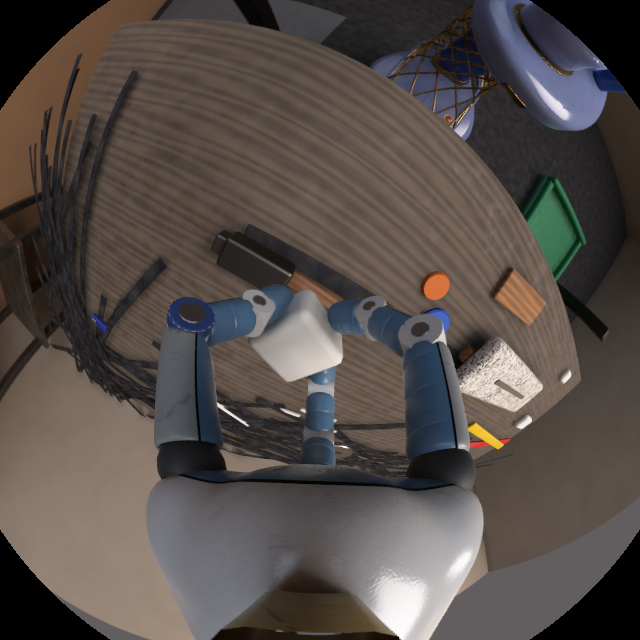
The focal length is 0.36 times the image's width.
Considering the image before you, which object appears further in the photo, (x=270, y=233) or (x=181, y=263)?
(x=181, y=263)

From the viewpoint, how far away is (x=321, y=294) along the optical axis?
1.407 ft

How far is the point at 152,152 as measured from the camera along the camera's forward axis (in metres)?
0.280

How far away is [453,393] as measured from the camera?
5.5 cm

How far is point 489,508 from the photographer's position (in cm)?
132.4

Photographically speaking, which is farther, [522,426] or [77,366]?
[522,426]

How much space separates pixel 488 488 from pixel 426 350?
2.844 metres

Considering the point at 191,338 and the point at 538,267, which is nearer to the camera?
the point at 191,338

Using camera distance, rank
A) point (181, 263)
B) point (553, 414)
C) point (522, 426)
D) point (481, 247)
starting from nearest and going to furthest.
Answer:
1. point (481, 247)
2. point (181, 263)
3. point (522, 426)
4. point (553, 414)

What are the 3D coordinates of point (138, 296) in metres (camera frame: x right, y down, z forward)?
(-0.464, -0.060, 0.460)

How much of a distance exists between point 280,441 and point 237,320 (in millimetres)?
918

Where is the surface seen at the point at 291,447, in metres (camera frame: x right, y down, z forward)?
(-0.125, 0.558, 0.899)

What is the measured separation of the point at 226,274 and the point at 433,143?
1.542 ft

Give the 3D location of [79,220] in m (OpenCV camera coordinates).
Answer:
(-0.651, -0.269, 0.333)

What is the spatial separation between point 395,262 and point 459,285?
16.6 centimetres

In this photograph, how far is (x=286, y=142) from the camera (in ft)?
0.976

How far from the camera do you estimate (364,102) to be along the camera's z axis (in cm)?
25.0

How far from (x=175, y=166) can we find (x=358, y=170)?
339mm

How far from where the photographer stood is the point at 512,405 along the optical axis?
651mm

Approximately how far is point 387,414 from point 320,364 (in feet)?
2.366

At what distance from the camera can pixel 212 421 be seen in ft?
0.172

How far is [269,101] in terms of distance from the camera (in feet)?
0.822

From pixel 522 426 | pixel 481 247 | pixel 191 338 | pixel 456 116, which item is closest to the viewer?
pixel 191 338
